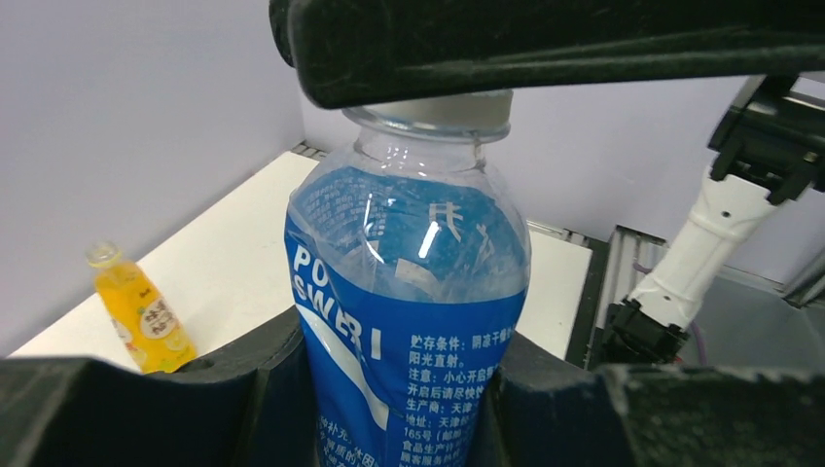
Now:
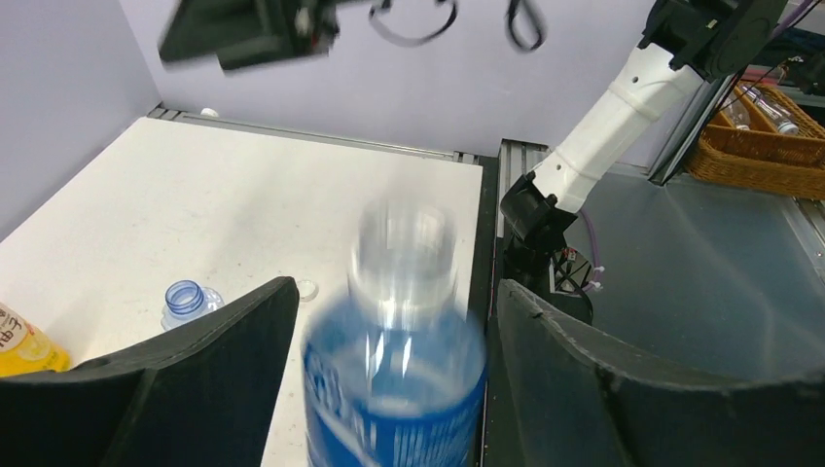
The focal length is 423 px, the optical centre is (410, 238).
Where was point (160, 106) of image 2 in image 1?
[302, 143]
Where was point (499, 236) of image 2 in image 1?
[599, 327]
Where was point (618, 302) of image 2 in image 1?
hidden
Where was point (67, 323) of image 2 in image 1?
[199, 322]
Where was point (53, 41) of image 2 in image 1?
[241, 86]
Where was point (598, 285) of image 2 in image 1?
hidden
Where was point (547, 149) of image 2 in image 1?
[664, 244]
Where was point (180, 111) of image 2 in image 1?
[318, 150]
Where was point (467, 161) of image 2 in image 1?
[576, 241]
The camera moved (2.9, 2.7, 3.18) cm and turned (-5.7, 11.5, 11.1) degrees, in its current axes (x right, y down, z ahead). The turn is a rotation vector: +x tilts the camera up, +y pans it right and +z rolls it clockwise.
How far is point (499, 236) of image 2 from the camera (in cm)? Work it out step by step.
Same point in image 1: (599, 327)
Lens distortion: small
With the camera's turn undone = (599, 327) rotated by (5.7, -11.5, -11.1) degrees = (512, 252)
Disparity in y = 252 - 236 = 16 px
Pixels from centre = 252 - 238 = 14 px
Depth = (focal length × move down - pixels from centre × move ahead) / disparity = (423 × 2.7 - 14 × 3.18) / 16 = (1142.1 - 44.52) / 16 = 1097.58 / 16 = 68.6 cm
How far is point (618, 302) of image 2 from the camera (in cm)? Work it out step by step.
Same point in image 1: hidden, so can't triangulate
Depth ≈ 60.4 cm
